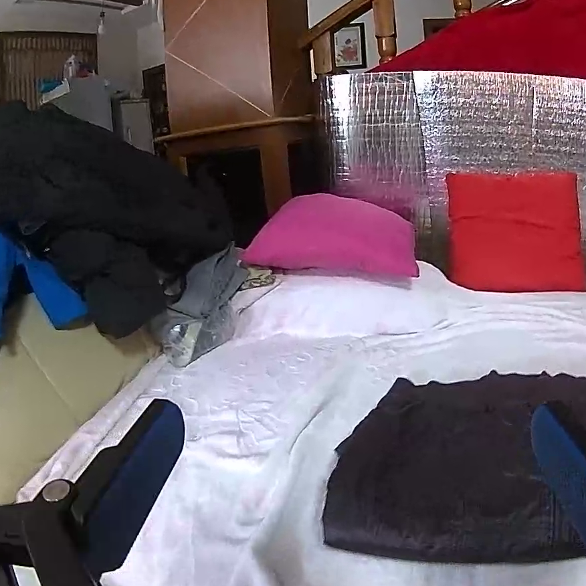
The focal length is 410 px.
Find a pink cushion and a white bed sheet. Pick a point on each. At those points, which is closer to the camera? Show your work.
Pink cushion: at (321, 231), depth ≈ 91.9 cm
White bed sheet: at (228, 550), depth ≈ 38.3 cm
Comparison: 38.3 < 91.9
Answer: white bed sheet
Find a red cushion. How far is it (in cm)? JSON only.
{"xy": [514, 227], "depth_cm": 108.7}
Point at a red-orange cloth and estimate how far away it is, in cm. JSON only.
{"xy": [574, 34], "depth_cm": 93.4}
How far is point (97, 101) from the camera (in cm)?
342.9
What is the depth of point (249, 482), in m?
0.480
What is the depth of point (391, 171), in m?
1.258
